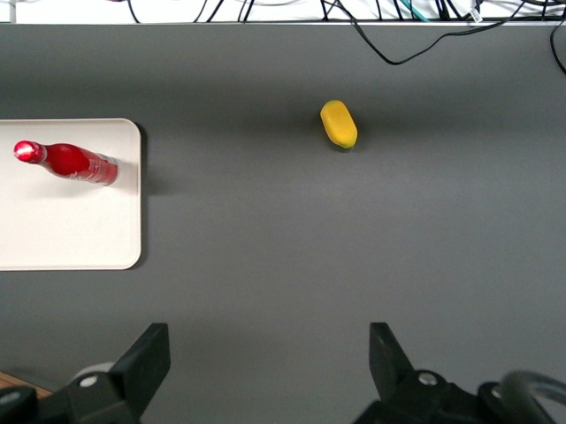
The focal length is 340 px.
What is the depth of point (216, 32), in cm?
62.0
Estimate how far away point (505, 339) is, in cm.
60.8
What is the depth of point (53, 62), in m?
0.614
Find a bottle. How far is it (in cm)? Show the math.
Pixel: (67, 161)
Edges: (61, 176), (71, 145)
Size in the image = √((71 - 61)² + (176 - 145)²) = 33 px
Actual size ≈ 4.7 cm
Distance = focal length × actual size / size in the image = 340 × 4.7 / 33 = 48.4 cm
